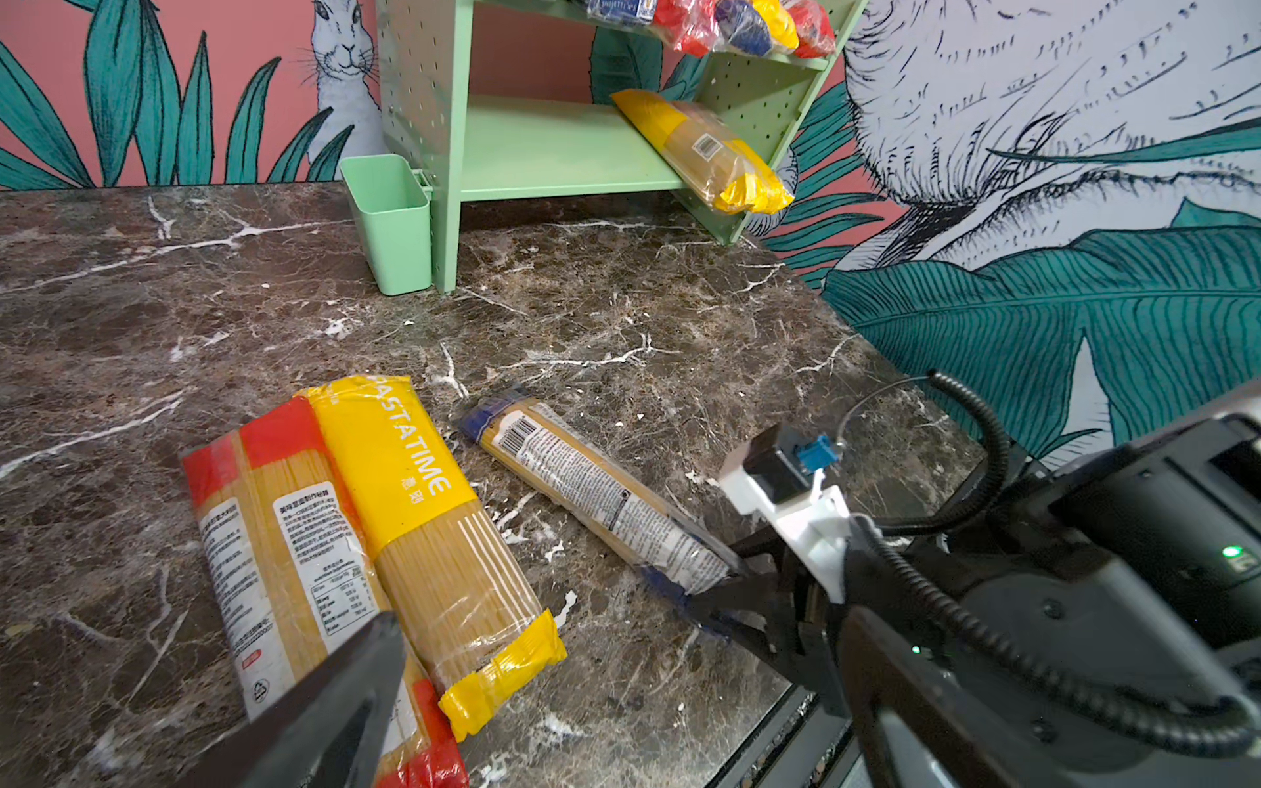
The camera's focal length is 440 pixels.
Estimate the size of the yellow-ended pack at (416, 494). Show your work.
Physical size ~ 25.8 cm
Opposite edges: (361, 376), (511, 694)
Size in the image = sqrt((511 - 361)**2 + (694 - 376)**2) = 352 px
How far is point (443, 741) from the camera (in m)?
0.255
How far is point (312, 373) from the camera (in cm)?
39.6
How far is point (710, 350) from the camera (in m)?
0.588
